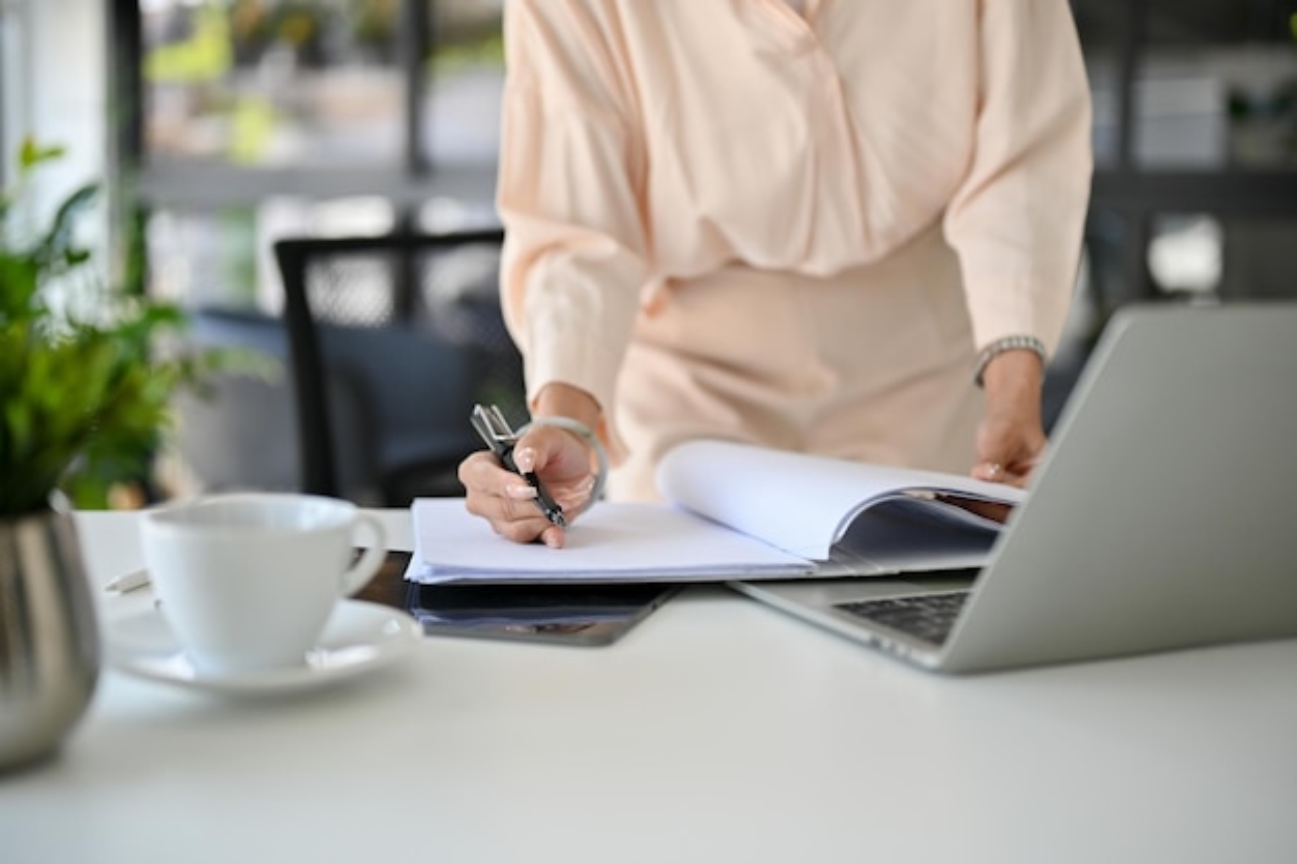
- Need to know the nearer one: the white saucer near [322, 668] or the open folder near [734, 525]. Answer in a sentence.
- That would be the white saucer.
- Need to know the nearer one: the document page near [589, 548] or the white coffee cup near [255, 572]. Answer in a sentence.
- That would be the white coffee cup.
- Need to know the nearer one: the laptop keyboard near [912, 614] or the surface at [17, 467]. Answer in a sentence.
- That would be the surface at [17, 467].
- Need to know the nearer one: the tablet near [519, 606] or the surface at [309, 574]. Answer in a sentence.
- That would be the surface at [309, 574].
